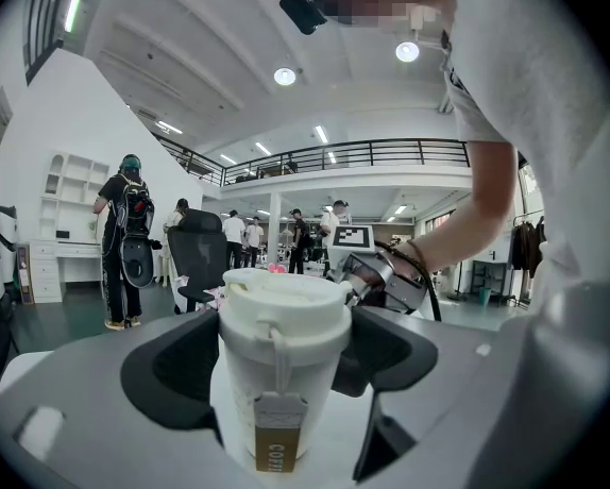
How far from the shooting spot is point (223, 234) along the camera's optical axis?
120.3cm

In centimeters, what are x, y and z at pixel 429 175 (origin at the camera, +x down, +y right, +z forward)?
(-147.5, 283.2, 297.4)

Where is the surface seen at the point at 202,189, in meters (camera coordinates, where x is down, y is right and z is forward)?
(-1.219, -2.282, 3.037)

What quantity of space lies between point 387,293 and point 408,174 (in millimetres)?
4015

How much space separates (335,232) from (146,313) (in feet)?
6.643

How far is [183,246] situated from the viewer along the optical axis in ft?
2.832

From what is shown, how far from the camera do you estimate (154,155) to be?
1.855 metres

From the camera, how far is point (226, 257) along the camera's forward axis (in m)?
1.200

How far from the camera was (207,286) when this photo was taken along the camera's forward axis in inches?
37.65

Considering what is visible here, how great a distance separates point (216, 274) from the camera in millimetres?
1057

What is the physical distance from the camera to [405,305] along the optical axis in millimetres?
180

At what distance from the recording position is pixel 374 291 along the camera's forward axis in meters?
0.199

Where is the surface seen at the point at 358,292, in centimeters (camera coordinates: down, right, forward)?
(6.0, 6.6, 19.2)

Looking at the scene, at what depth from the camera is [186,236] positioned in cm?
89.7
